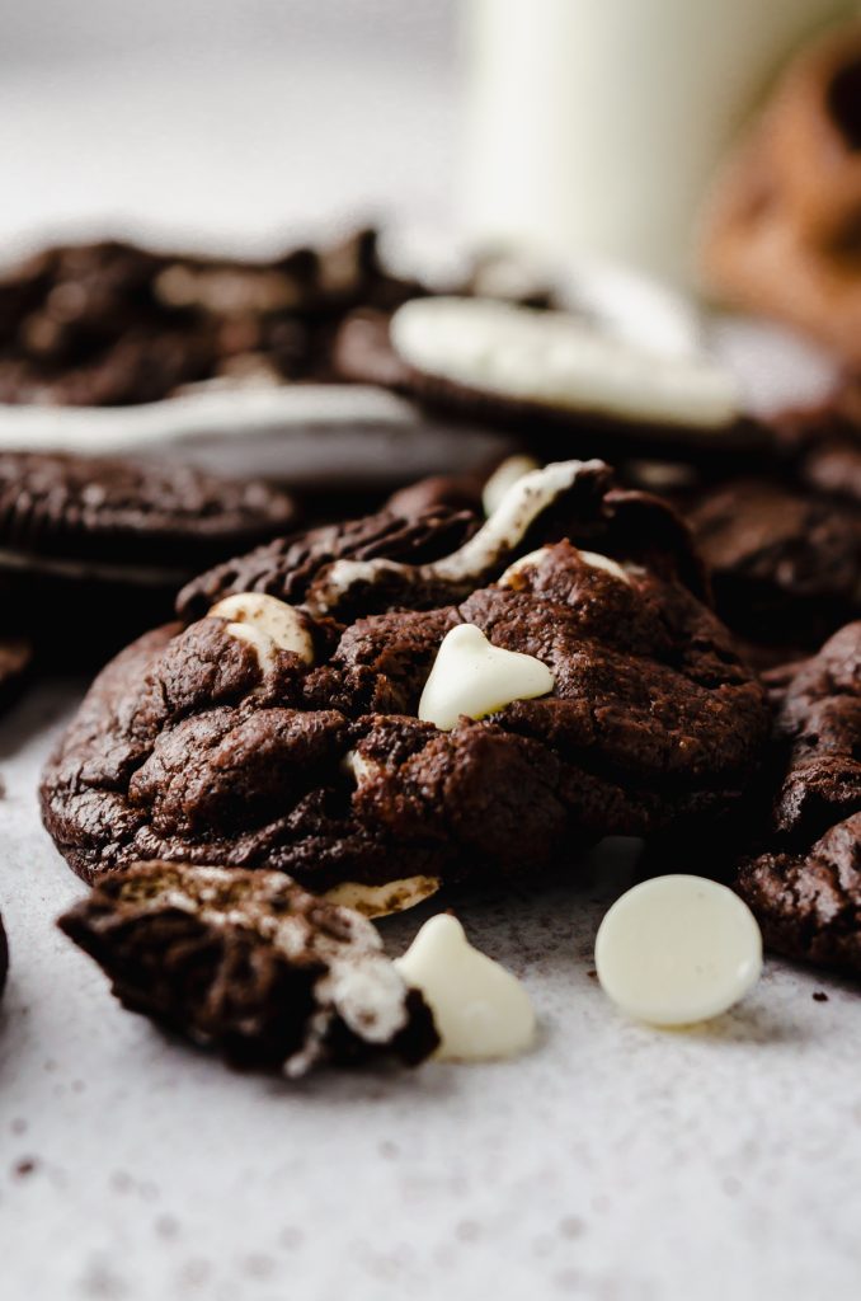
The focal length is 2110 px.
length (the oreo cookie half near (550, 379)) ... 4.4 centimetres
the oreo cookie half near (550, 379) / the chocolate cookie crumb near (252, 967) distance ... 8.9 centimetres
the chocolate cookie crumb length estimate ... 2.5 centimetres
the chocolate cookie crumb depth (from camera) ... 13.6 centimetres
